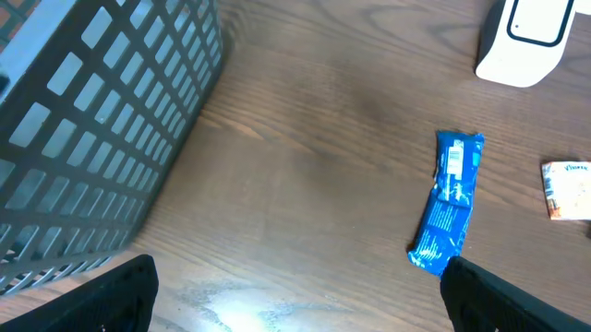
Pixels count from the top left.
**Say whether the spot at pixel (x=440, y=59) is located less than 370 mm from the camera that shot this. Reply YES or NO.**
NO

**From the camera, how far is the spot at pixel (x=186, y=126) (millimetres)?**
395 mm

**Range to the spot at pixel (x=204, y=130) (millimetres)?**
428 mm

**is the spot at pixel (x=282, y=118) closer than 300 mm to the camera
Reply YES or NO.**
NO

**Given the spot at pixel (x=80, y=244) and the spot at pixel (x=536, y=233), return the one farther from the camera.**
the spot at pixel (x=536, y=233)

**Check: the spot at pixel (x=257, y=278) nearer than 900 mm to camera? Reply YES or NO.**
YES

